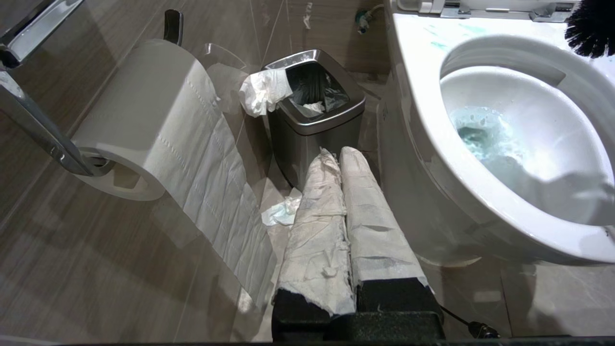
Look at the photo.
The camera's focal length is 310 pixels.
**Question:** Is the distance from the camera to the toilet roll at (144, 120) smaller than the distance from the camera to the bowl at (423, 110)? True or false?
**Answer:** True.

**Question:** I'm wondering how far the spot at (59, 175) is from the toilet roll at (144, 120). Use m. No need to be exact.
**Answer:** 0.09 m.

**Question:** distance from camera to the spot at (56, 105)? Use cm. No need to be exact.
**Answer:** 23 cm.

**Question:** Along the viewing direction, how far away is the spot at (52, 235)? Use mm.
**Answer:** 240 mm.

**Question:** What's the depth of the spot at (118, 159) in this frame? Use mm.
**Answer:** 194 mm.

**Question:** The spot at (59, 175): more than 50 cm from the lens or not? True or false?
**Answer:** False.

